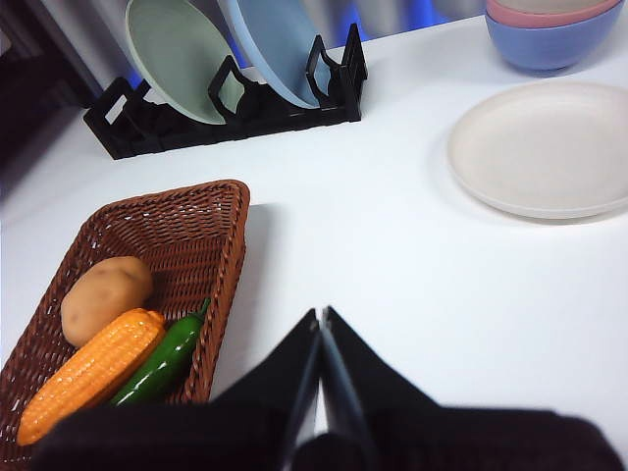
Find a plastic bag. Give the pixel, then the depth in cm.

No plastic bag in this image

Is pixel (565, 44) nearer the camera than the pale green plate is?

Yes

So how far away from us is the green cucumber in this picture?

35.4 centimetres

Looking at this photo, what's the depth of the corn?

35.1 centimetres

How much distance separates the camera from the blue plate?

58.3 centimetres

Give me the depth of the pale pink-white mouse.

Not in view

